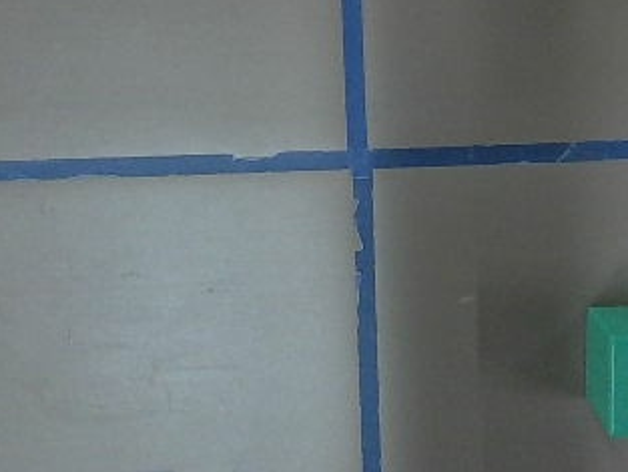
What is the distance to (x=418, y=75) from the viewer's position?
452 millimetres

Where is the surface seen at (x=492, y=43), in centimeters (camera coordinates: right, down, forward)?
(8.8, -9.5, 44.7)

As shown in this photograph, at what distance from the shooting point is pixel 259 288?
0.480 m

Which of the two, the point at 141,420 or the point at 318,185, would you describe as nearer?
the point at 318,185

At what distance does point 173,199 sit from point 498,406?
0.198 metres

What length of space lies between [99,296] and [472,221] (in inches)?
7.59

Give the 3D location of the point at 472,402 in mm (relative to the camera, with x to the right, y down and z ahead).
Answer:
(82, 86, 487)

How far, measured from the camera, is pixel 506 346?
479 mm

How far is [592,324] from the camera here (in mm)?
462

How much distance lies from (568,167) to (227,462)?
9.17 inches

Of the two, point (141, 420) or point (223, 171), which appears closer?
point (223, 171)

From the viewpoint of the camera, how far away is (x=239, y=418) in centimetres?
49.6

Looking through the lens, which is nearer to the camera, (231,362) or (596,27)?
(596,27)

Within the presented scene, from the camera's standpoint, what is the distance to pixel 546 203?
1.517ft

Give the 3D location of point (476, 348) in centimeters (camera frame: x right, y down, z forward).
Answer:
(8.4, 5.8, 48.0)

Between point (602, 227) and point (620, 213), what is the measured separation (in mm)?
11

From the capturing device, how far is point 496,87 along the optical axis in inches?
17.77

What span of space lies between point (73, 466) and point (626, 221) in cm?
31.2

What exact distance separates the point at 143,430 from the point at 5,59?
0.201 metres

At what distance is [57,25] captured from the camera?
0.457m

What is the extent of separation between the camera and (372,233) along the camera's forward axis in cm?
47.1
